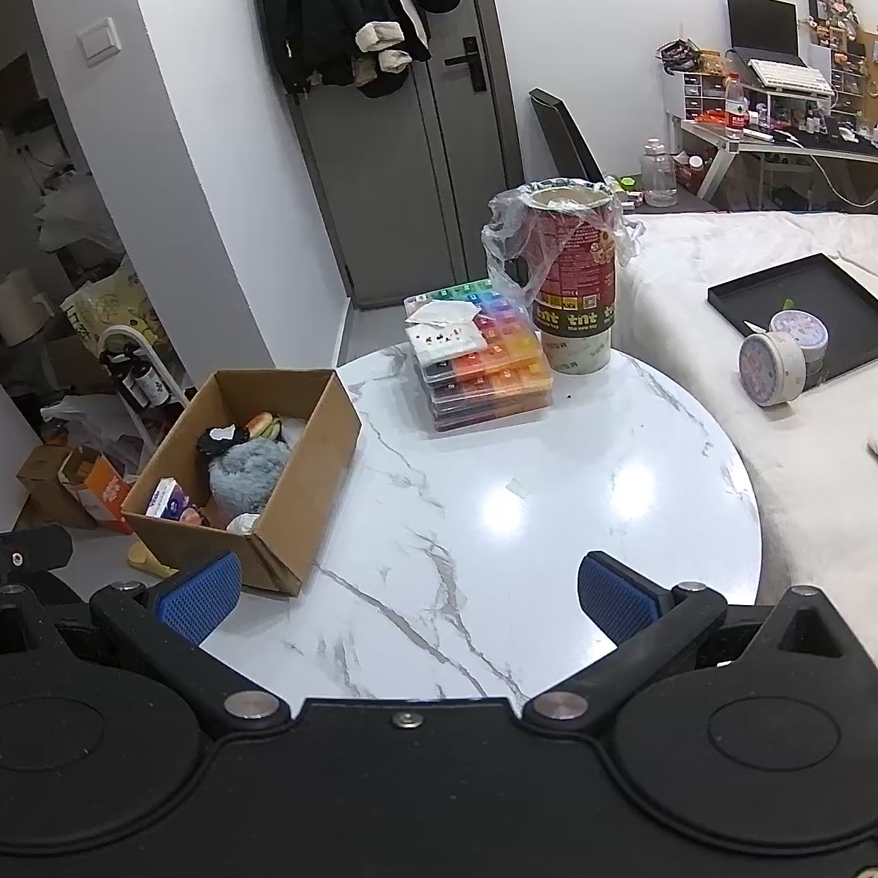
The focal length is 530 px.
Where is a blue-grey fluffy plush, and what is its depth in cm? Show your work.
Pixel: (245, 474)
Endpoints: (224, 511), (260, 438)
Size in the image = √((260 - 224)² + (511 - 438)²) = 81 px
Actual size ≈ 7.8 cm
Distance from the camera = focal length × actual size / size in the image = 530 × 7.8 / 81 = 51.0 cm
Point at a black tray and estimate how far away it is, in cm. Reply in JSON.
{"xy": [845, 309], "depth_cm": 88.8}
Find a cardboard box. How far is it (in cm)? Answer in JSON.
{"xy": [277, 554], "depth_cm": 40.2}
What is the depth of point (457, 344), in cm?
56.1
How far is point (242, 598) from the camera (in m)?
0.456
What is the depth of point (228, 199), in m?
1.117
